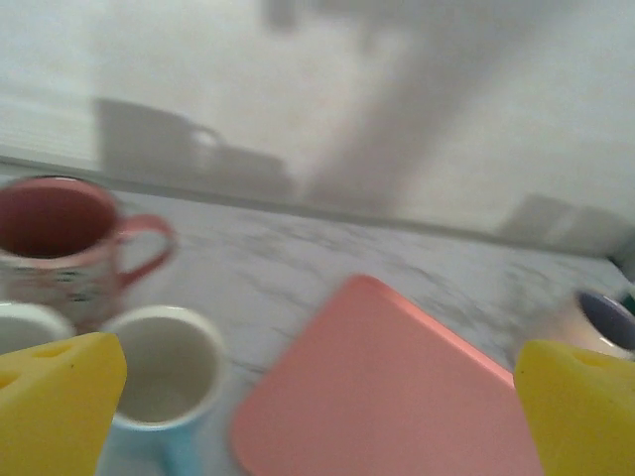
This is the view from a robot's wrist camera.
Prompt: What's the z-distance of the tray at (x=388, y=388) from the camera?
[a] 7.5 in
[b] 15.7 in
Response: b

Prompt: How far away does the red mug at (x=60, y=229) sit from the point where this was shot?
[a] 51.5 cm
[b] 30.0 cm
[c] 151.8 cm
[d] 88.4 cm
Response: b

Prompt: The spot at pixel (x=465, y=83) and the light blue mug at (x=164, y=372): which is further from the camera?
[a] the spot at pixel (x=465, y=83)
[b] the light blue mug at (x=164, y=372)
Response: a

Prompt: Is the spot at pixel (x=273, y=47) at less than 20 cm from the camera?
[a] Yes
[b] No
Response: b

